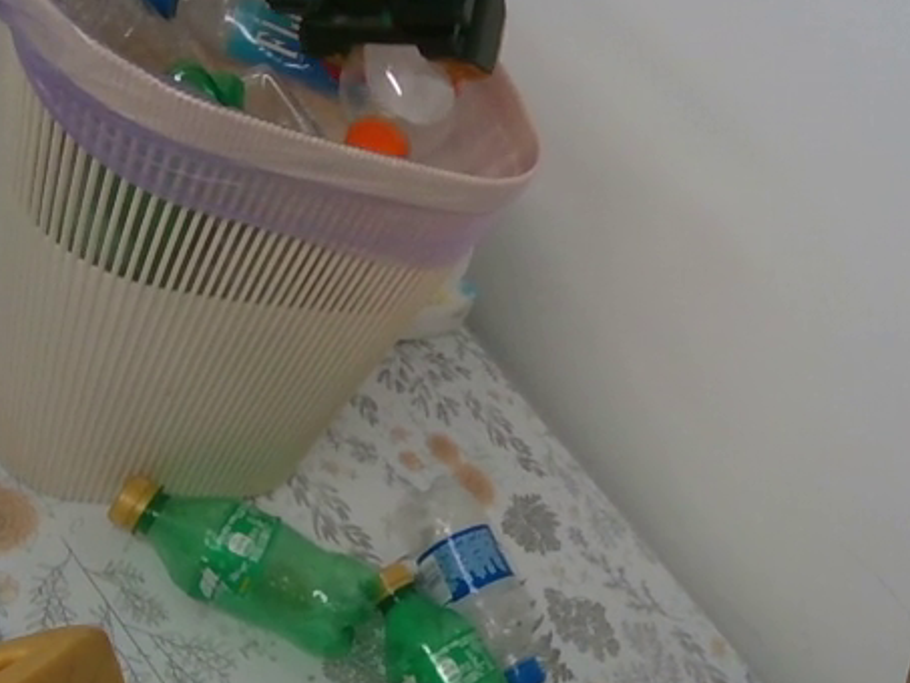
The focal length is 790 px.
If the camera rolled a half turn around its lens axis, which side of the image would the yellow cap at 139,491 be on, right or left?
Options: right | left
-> right
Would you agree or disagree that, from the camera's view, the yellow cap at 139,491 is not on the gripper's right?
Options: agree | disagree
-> agree
